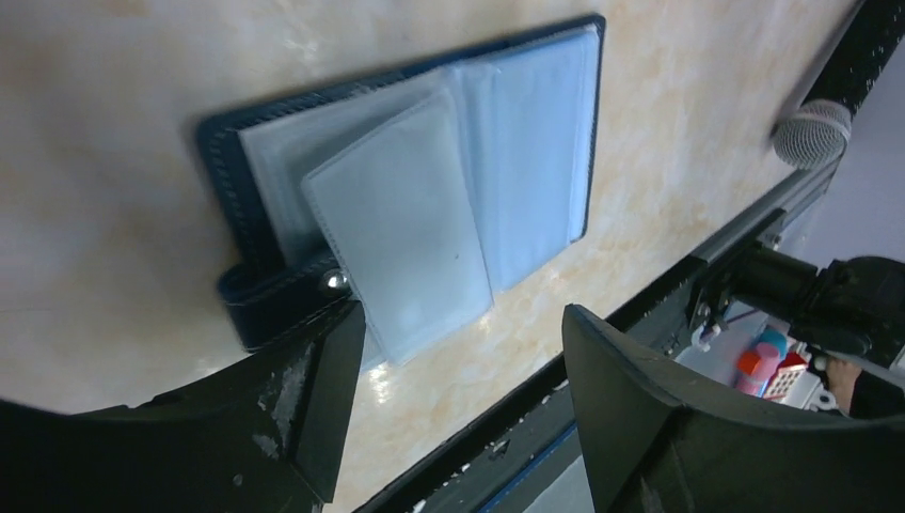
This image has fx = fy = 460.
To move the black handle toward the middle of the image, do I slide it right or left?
left
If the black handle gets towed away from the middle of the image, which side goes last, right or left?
left
